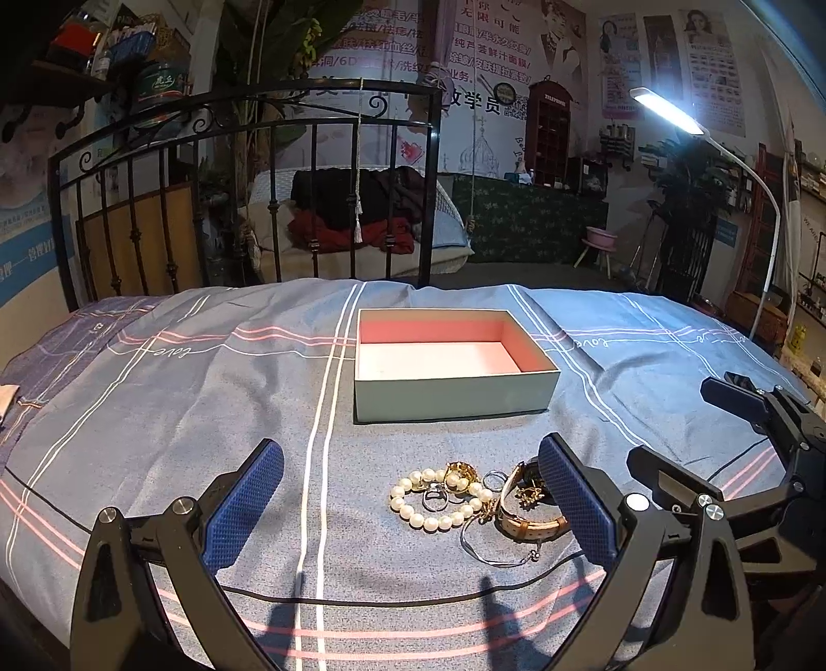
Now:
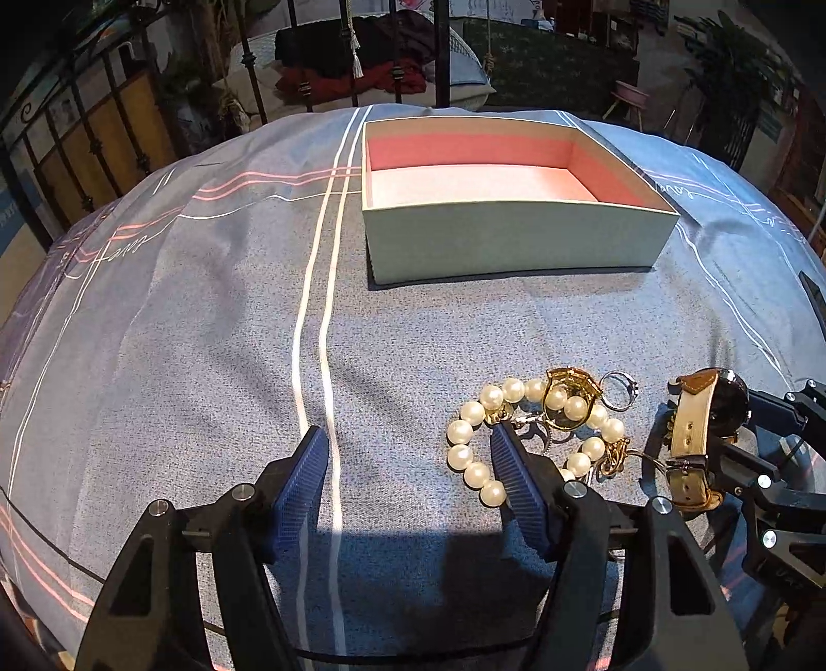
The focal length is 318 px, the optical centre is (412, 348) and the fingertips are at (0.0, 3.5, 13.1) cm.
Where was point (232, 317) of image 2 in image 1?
[270, 425]
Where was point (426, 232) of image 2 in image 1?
[388, 395]
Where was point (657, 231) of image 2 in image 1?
[543, 386]
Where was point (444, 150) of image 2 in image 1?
[413, 332]
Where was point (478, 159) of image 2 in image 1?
[435, 339]
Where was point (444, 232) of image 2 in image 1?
[398, 395]
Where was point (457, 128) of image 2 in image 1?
[423, 316]
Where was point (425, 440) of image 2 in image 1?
[376, 495]
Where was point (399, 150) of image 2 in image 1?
[381, 331]
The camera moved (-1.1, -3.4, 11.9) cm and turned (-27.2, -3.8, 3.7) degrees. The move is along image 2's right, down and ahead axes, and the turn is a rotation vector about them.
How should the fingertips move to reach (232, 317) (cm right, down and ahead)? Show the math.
Match in image 1: (270, 425)
Lens distortion: noticeable, but triangulation still works here
Corrected for the turn = (270, 425) rotated by (27.2, 3.8, -3.7) degrees = (296, 279)
Parallax in x = 296 - 232 = 64 px
Pixels from centre = 296 - 412 = -116 px
Depth = (focal length * move right - pixels from centre * move ahead) / parallax = (318 * (-1.1) - (-116) * 11.9) / 64 = (-349.8 - (-1380.4)) / 64 = 1030.6 / 64 = 16.1 cm
Right of the camera ~ -10.3 cm
Down from the camera ~ -1.8 cm
Offset = (right, down, depth) - fingertips = (-10.3, -1.8, 16.1) - (0.0, 3.5, 13.1) = (-10.3, -5.3, 3.0) cm
Would closing now pinch that exact spot? no
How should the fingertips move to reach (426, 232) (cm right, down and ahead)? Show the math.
Match in image 1: (388, 395)
Lens distortion: small
Corrected for the turn = (388, 395) rotated by (27.2, 3.8, -3.7) degrees = (407, 241)
Parallax in x = 407 - 426 = -19 px
Pixels from centre = 407 - 412 = -5 px
Depth = (focal length * move right - pixels from centre * move ahead) / parallax = (318 * (-1.1) - (-5) * 11.9) / (-19) = (-349.8 - (-59.5)) / (-19) = -290.3 / (-19) = 15.3 cm
Right of the camera ~ 0.7 cm
Down from the camera ~ -5.8 cm
Offset = (right, down, depth) - fingertips = (0.7, -5.8, 15.3) - (0.0, 3.5, 13.1) = (0.7, -9.3, 2.2) cm
Would closing now pinch that exact spot? no
